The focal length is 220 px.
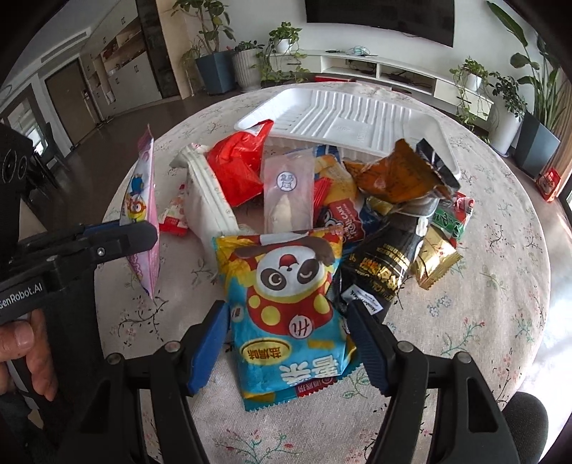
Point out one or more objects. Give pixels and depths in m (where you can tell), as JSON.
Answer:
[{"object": "table", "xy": [501, 271]}, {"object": "gold pack", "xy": [434, 262], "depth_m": 0.131}, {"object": "orange pack", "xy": [390, 178], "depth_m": 0.109}, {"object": "red bag", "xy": [240, 168], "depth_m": 0.173}, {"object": "panda pack", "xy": [286, 307], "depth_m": 0.105}, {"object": "black pack", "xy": [383, 264], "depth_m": 0.111}]

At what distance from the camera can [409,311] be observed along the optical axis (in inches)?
5.12

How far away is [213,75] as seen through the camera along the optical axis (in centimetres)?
172.2

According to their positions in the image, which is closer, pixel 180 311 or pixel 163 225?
pixel 180 311

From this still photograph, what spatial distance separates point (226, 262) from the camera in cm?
11.7

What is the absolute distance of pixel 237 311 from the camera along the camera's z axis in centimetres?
10.9

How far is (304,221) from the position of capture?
0.488 feet

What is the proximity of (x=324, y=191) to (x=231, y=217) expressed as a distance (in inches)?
2.79

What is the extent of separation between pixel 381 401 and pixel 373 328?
64 mm

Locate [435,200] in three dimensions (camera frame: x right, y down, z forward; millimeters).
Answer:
(93, -30, 112)

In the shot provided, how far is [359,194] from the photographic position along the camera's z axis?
0.158 m

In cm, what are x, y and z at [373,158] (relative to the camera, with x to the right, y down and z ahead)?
(8.6, -9.0, 19.4)

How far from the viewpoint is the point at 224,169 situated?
0.171m

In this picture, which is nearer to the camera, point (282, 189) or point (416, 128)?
point (282, 189)

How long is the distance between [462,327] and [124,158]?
2361 mm

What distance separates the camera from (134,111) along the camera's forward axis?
8.432ft

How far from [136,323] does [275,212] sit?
0.458 ft

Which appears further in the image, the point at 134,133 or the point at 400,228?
the point at 134,133
